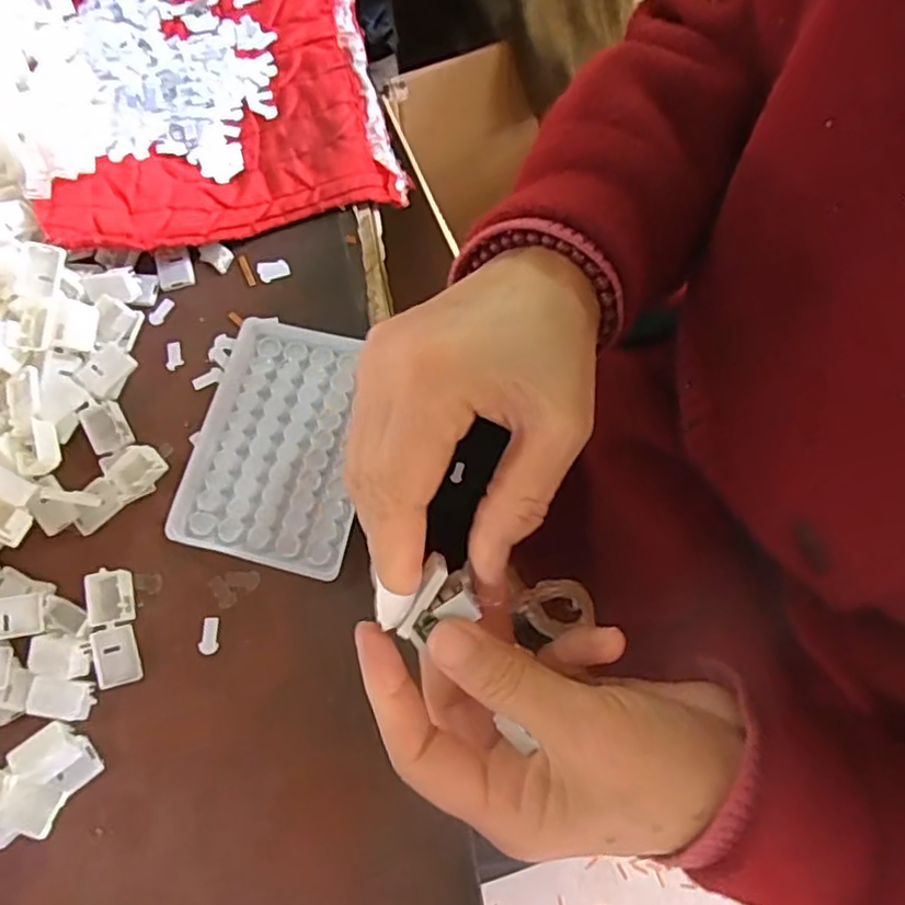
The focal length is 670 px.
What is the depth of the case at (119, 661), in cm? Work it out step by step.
Edge pixels: (109, 626), (122, 686)
Physical size ~ 3.0 cm
Size in the image = sqrt((122 - 109)**2 + (686 - 626)**2) = 61 px
Distance from the camera = focal length * physical size / size in the image = 670 * 3.0 / 61 = 33.0 cm
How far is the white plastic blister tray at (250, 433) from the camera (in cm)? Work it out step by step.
Edge pixels: (310, 329), (249, 561)
Physical size ~ 12.9 cm
Size in the image = sqrt((310 - 249)**2 + (561 - 329)**2) = 240 px
Distance from the camera = focal length * physical size / size in the image = 670 * 12.9 / 240 = 36.0 cm
